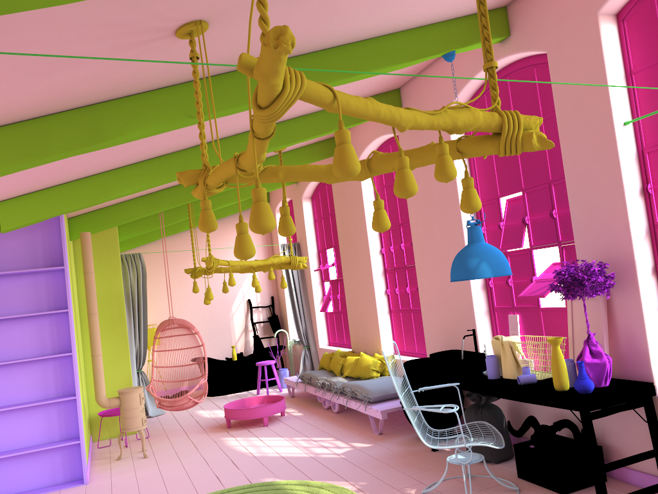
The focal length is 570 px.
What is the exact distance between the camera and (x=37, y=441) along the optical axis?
6.16 metres

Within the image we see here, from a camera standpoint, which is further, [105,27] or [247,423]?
[247,423]

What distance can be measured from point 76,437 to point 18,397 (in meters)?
0.74

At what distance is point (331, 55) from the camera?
4.50 metres

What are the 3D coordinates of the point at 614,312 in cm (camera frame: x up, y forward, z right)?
(-45, 441, 221)

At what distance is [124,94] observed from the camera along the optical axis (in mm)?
3844

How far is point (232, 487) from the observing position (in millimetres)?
5237

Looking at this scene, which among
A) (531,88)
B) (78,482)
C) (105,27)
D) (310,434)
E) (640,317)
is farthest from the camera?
(310,434)

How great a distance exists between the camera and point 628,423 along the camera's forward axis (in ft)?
14.4

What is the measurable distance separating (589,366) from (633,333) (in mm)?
454

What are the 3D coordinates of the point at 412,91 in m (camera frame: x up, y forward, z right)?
(1.94, 6.82, 1.00)

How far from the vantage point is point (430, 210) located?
21.9ft

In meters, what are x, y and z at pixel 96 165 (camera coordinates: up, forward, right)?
(0.83, 5.36, -2.19)

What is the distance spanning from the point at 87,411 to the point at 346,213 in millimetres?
4697

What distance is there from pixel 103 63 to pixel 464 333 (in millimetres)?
4551

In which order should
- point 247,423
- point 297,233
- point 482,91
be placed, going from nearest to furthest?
1. point 482,91
2. point 247,423
3. point 297,233

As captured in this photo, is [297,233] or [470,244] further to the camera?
[297,233]

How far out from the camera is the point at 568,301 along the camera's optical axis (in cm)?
479

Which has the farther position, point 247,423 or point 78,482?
point 247,423

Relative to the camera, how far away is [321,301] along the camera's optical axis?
10688 millimetres

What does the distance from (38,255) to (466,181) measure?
17.5 ft

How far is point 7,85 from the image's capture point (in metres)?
3.09

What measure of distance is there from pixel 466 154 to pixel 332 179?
0.76m
